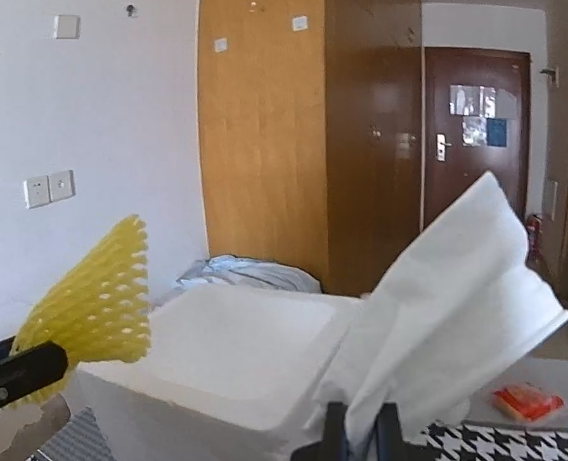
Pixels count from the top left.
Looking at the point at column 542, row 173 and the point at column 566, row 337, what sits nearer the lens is the point at column 566, row 337.
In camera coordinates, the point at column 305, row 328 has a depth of 1 ft.
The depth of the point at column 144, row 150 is 5 ft.
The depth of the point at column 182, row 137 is 5 ft.
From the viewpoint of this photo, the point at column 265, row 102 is 5 ft away.
